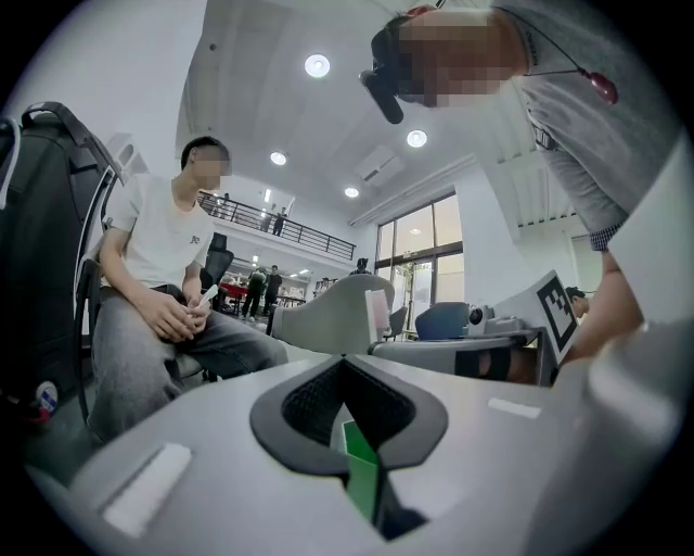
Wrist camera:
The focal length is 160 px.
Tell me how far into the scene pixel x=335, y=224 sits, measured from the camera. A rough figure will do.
Maybe 710 cm.
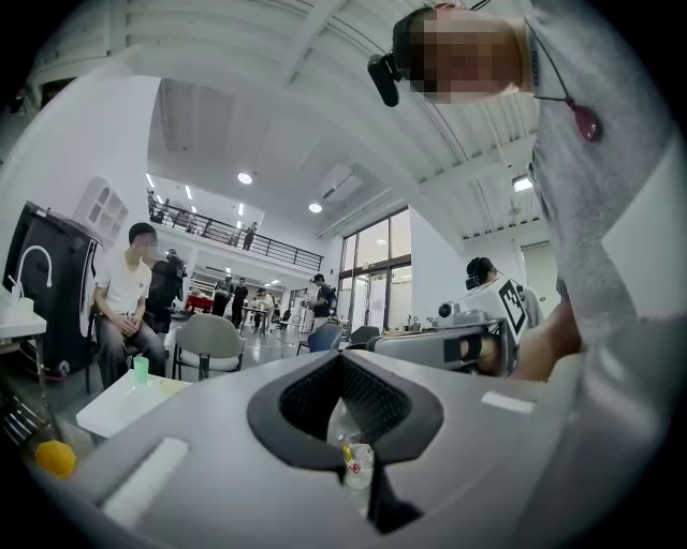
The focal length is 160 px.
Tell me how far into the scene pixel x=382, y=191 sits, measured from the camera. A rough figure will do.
Maybe 488 cm.
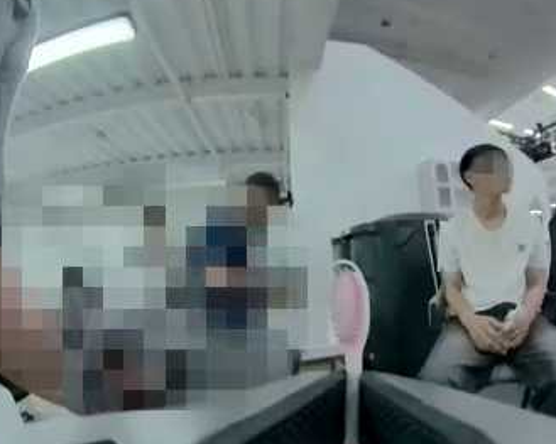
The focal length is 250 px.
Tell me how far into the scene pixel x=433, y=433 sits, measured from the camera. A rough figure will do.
Maybe 5 cm.
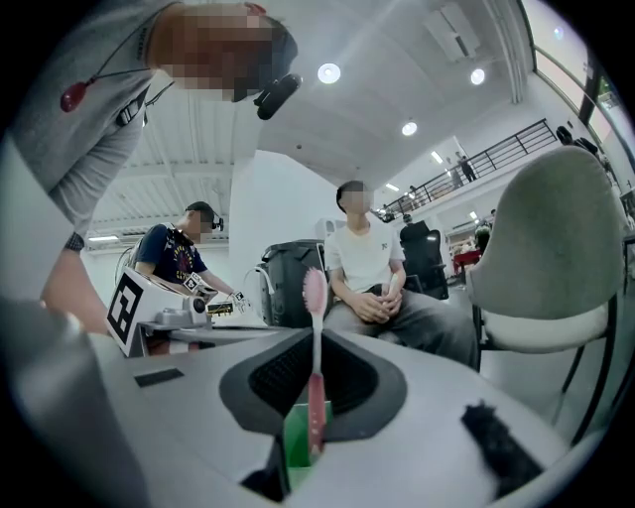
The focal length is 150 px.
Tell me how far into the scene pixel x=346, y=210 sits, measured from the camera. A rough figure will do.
Maybe 85 cm.
